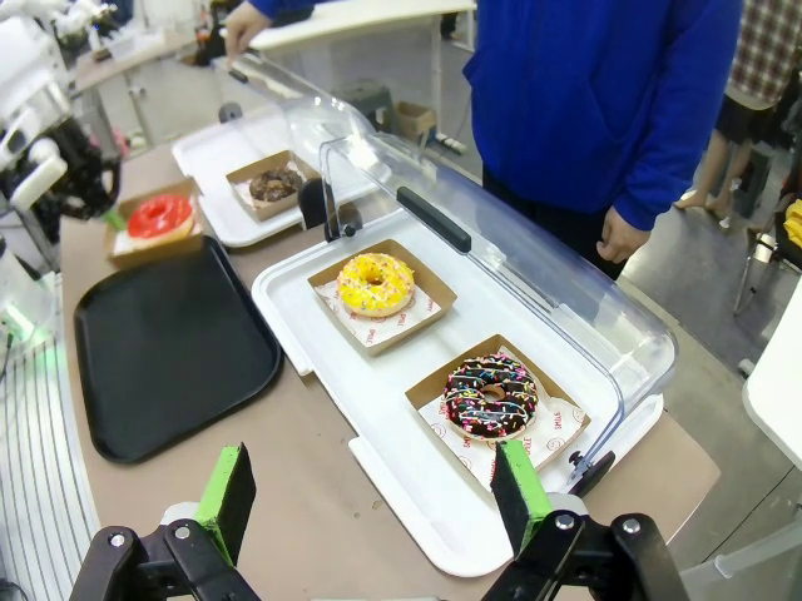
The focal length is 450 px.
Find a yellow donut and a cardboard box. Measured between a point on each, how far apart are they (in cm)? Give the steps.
Yellow donut: pixel (377, 282), depth ≈ 55.8 cm
Cardboard box: pixel (435, 288), depth ≈ 55.5 cm
Gap in the image plane ≈ 7.1 cm
Depth gap = 55.8 - 55.5 = 0.3 cm
Straight-line distance = sqrt(gap in the image plane^2 + depth gap^2) = sqrt(7.1^2 + 0.3^2) = 7.1 cm
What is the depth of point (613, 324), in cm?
31.9
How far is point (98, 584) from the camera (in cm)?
6.3
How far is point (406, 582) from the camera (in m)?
0.352
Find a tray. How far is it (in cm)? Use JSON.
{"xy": [173, 341], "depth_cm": 54.5}
